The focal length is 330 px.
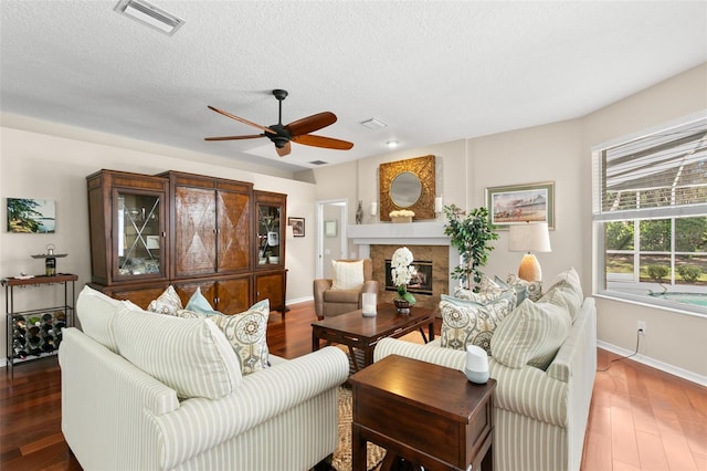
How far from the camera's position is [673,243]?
3.17 metres

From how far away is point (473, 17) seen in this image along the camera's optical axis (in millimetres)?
2141

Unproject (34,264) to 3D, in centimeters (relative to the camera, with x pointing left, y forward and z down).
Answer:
(341, 358, 31)

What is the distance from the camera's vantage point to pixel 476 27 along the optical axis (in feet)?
7.36

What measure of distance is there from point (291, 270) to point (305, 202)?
1.34m

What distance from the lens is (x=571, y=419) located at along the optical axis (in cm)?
141

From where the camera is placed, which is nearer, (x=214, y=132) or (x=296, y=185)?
(x=214, y=132)

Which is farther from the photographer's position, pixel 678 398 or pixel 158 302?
pixel 678 398

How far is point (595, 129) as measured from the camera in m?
3.76

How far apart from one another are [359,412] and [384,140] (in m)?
4.08

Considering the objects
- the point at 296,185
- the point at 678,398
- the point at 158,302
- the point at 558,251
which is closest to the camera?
the point at 158,302

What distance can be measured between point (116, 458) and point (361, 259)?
4450 millimetres

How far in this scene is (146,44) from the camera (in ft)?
7.88

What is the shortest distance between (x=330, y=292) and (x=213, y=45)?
3110mm

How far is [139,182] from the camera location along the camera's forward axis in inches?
151

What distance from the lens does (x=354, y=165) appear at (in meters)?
6.11

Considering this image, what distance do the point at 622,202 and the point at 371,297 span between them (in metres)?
2.87

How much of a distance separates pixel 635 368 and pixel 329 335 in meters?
2.90

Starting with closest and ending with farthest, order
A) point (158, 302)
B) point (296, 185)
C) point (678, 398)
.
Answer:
point (158, 302) → point (678, 398) → point (296, 185)

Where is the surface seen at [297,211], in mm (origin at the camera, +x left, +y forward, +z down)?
(1066, 6391, -454)

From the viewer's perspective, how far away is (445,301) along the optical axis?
1880 mm

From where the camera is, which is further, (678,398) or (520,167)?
(520,167)

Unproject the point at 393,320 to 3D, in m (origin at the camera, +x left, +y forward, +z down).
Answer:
(-0.37, 3.06, 0.77)
